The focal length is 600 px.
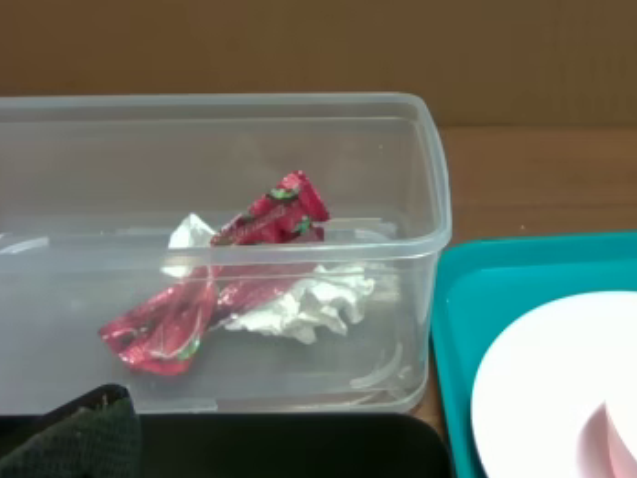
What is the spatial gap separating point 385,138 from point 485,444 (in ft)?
0.702

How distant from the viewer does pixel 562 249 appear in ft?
1.286

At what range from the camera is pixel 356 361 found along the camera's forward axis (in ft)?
0.978

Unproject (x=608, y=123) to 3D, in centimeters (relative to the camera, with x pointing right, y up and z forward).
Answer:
(30.5, 12.1, 58.2)

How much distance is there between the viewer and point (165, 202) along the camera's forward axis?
0.445 metres

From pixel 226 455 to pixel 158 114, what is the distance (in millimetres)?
234

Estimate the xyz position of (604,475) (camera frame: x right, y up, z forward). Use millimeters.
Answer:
(124, -103, 245)

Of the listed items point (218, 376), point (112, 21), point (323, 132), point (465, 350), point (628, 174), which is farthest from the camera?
point (112, 21)

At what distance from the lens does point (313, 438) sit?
0.839 feet

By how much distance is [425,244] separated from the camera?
0.242m

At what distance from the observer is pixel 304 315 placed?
10.91 inches

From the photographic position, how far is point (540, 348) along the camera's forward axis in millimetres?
303

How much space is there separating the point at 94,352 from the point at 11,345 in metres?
0.038

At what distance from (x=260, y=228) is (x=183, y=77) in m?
0.352

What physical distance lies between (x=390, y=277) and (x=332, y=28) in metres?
0.383

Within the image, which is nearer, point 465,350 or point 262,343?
point 262,343

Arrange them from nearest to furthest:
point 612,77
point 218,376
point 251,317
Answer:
point 251,317 → point 218,376 → point 612,77

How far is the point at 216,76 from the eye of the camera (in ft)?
2.018

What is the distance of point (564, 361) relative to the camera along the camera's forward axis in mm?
299

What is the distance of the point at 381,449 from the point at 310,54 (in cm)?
43.0

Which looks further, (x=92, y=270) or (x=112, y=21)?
(x=112, y=21)

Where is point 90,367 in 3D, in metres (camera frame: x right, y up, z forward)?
(-0.106, -0.060, 0.307)
